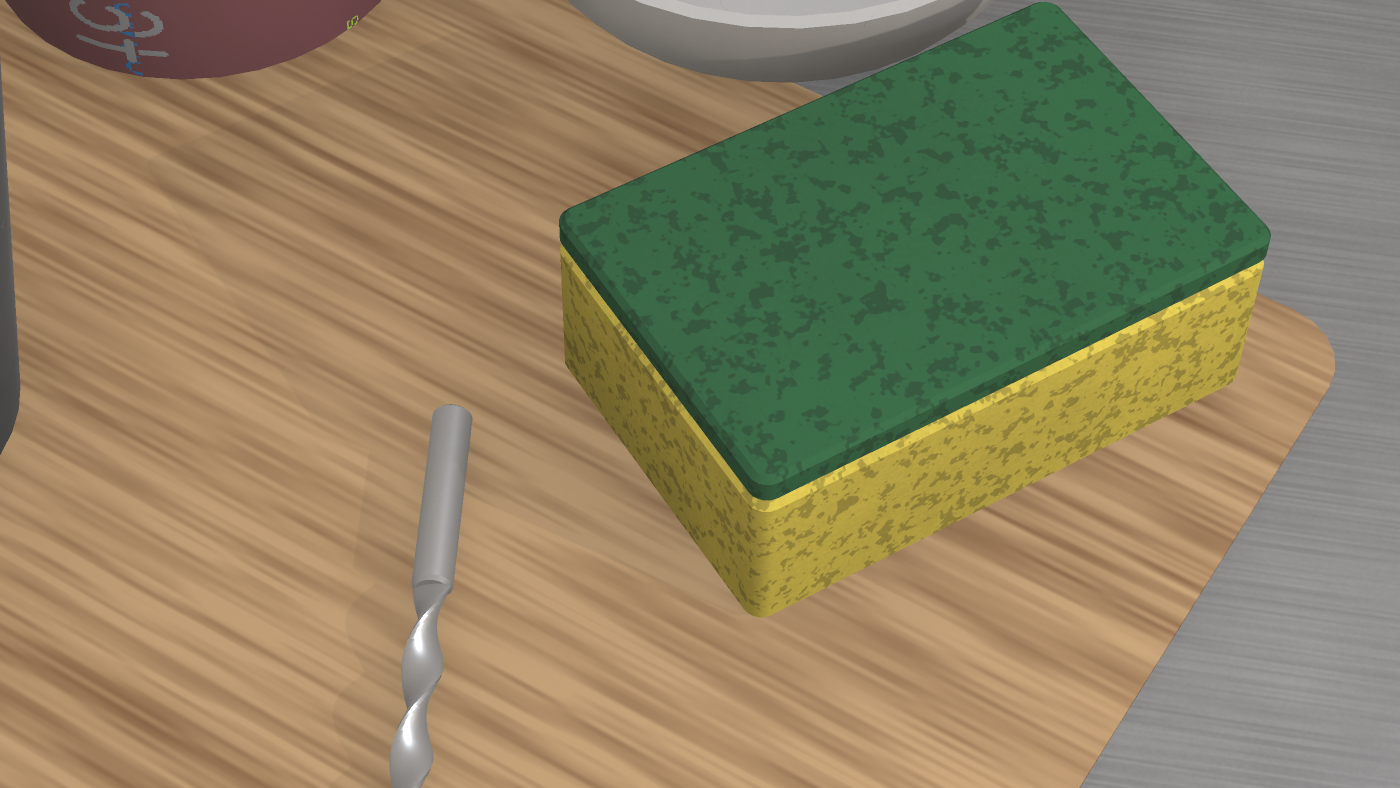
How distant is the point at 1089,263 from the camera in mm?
470

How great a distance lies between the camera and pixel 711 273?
1.537ft

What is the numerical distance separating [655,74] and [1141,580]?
139mm

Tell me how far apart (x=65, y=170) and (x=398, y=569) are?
0.358 feet

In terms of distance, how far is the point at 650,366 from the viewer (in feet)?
1.530

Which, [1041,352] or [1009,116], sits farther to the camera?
[1009,116]

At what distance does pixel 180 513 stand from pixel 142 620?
22 millimetres

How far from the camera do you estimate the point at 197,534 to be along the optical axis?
1.588 feet

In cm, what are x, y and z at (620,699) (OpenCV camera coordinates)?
(-1.3, 4.8, 46.5)

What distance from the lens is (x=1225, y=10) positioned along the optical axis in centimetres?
56.2

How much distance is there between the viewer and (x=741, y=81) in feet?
1.799

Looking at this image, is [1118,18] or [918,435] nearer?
[918,435]

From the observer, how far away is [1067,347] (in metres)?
0.463

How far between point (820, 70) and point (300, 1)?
96mm

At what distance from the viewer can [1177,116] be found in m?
0.545

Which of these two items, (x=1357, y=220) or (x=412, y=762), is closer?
(x=412, y=762)

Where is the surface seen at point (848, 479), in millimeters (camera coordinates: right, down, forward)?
(23, 13, 455)
